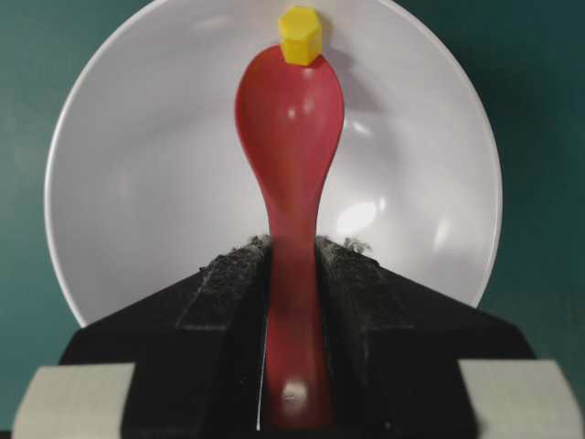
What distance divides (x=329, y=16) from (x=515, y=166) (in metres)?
0.105

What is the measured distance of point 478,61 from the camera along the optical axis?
0.255 m

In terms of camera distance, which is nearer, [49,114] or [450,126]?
[450,126]

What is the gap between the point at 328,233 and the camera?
25.4 centimetres

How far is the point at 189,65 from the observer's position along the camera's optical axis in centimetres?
22.8

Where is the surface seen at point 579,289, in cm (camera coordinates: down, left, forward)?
(2.6, -12.3, 25.1)

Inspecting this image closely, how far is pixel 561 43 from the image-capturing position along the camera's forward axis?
251mm

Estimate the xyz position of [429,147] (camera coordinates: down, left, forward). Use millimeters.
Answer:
(-30, -52, 222)

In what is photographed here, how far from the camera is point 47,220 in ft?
0.684

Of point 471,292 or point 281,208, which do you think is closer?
point 281,208

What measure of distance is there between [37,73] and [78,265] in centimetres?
11.7

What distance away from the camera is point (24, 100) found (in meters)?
0.281

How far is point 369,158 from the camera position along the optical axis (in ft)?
0.813

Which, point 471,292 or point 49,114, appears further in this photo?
point 49,114

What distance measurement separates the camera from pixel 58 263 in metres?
0.208

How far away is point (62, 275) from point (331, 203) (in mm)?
111

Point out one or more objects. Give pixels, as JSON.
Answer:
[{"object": "block", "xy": [301, 35]}, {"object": "spoon", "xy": [291, 120]}]

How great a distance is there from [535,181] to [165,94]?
158 mm
